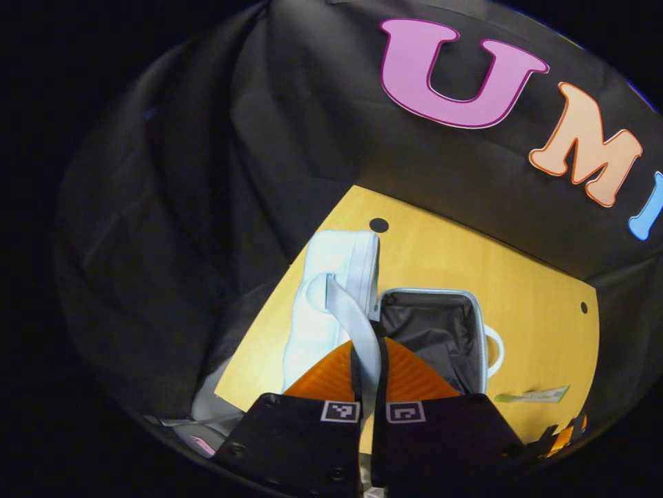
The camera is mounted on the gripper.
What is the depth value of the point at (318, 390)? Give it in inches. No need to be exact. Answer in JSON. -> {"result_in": 3}
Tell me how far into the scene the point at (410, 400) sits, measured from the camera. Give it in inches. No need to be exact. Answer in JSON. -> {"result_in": 3}
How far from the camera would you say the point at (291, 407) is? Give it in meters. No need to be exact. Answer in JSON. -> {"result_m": 0.06}
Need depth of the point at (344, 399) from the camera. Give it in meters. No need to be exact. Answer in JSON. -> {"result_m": 0.07}
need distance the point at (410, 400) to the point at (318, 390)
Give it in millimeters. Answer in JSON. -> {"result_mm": 41}
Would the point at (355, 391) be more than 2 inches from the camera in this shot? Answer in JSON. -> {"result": true}
